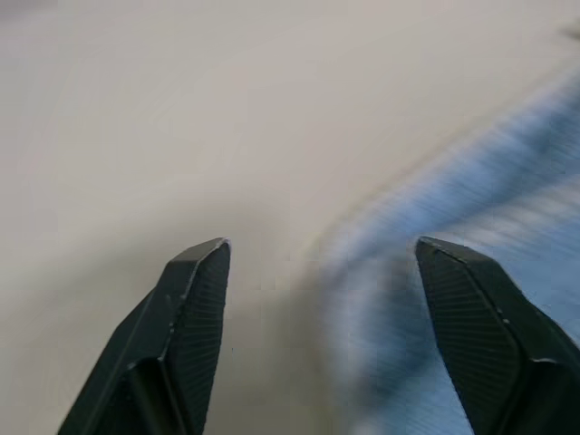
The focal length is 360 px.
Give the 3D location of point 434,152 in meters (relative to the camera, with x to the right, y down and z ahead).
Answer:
(0.061, -0.028, 0.149)

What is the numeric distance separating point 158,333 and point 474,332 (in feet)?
0.196

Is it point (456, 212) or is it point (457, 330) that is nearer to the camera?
point (457, 330)

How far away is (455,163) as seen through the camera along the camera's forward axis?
0.473 ft

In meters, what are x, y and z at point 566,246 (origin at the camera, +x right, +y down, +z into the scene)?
(0.090, 0.009, 0.114)

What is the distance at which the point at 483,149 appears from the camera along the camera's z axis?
146mm

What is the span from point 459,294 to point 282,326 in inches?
2.13

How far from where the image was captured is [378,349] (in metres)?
0.101

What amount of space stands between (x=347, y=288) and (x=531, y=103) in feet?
0.397

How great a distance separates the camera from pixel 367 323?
10.6 centimetres

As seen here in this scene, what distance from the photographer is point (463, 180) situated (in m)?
0.139

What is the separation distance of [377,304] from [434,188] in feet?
0.184

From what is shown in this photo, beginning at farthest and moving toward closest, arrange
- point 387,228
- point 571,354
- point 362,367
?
point 387,228 > point 362,367 > point 571,354

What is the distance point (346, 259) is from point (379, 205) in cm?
2.8

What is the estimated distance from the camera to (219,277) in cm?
9.1

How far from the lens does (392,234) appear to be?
0.416 feet

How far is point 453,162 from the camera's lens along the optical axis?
0.475 ft

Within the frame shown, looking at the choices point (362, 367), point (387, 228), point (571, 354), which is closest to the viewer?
point (571, 354)

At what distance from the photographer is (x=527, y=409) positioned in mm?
60

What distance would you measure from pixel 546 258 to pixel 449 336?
57 millimetres

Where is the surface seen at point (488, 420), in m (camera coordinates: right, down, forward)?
(0.037, 0.038, 0.067)

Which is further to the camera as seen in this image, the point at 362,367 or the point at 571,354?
the point at 362,367

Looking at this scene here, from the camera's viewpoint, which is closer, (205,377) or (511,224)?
(205,377)
